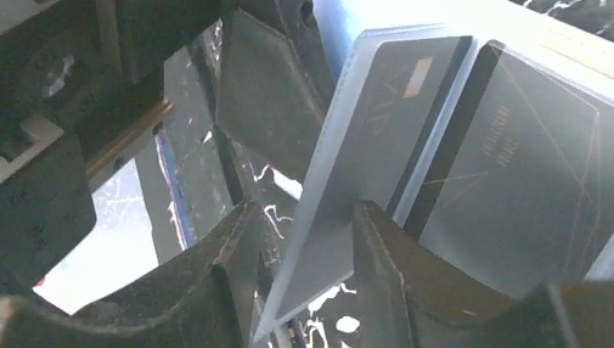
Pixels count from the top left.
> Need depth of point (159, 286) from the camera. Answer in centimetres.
8.6 cm
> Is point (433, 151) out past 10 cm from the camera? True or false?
true
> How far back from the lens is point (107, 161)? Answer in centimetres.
17.3 cm
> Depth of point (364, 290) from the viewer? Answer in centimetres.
12.1 cm
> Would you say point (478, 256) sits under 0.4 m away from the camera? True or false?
true
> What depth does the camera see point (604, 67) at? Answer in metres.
0.127 m
